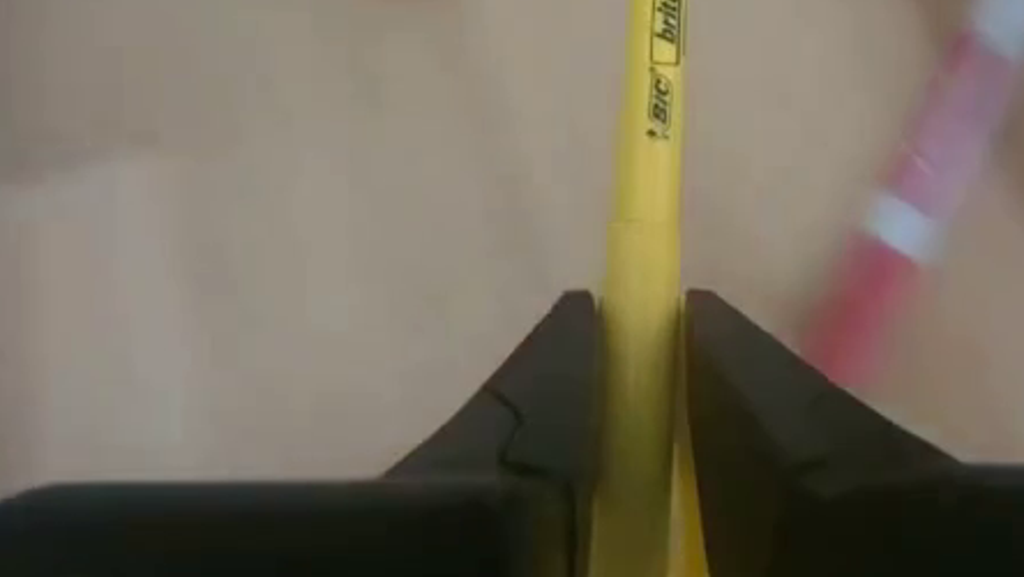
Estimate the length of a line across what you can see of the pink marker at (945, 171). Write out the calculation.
Real span ≈ 1.8 cm
Edge pixels: (902, 150), (970, 184)
Apparent span = √((970 - 902)² + (184 - 150)²) = 76 px
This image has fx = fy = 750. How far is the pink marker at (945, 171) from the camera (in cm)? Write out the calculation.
Distance from the camera = focal length · real span / apparent span = 750 · 1.8 / 76 = 17.8 cm
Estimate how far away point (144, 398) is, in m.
0.18
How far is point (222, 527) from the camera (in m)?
0.04
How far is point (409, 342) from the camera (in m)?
0.18
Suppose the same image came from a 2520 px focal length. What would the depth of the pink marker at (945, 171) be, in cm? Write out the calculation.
Distance from the camera = focal length · real span / apparent span = 2520 · 1.8 / 76 = 59.7 cm
